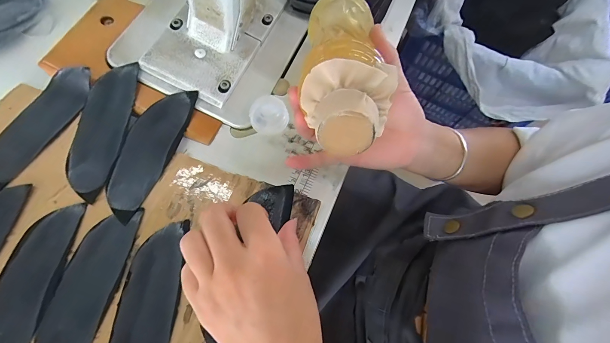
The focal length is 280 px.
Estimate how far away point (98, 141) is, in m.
0.28
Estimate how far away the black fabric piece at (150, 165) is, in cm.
29.7
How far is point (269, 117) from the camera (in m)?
0.30
